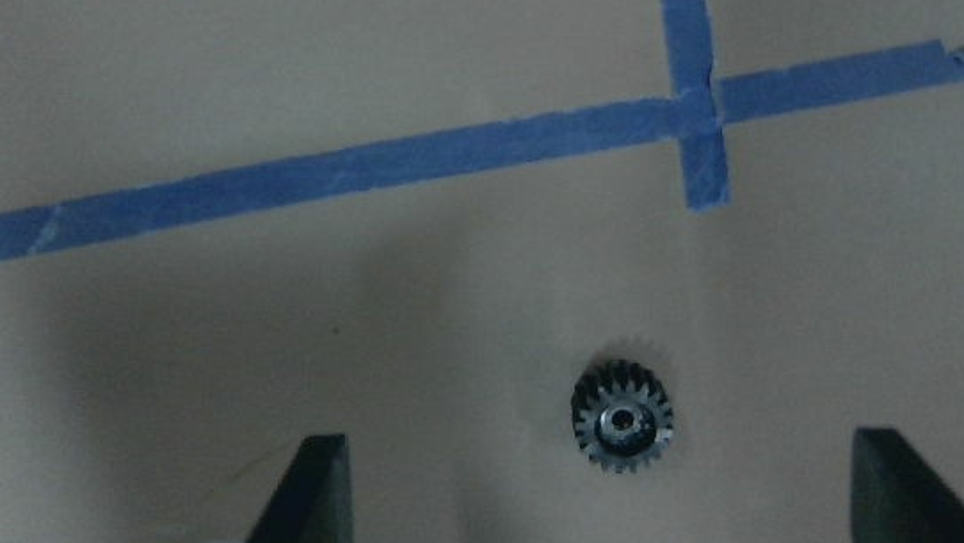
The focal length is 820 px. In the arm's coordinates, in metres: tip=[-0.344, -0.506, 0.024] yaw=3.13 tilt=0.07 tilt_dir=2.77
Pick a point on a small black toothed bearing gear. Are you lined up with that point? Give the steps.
Small black toothed bearing gear: pixel (619, 403)
Going straight down, the gripper lands at: (583, 403)
Offset right in the picture ~ 0.008 m
Offset up in the picture ~ 0.000 m
Picture right, in the arm's axes = (cos(yaw), sin(yaw)) = (cos(3.13), sin(3.13)) = (-1.000, 0.012)
Picture up, in the arm's axes = (-sin(yaw), cos(yaw)) = (-0.012, -1.000)
Move = offset right * picture right + offset up * picture up = 0.008 * (-1.000, 0.012) + 0.000 * (-0.012, -1.000) = (-0.008, 0.000) m
Goal = tip + move = (-0.344, -0.506) + (-0.008, 0.000) = (-0.352, -0.506) m
Length of the move = sqrt((-0.008)**2 + 0.000**2) = 0.008 m
Lined up (within 0.02 m)? 0.008 < 0.02, so yes
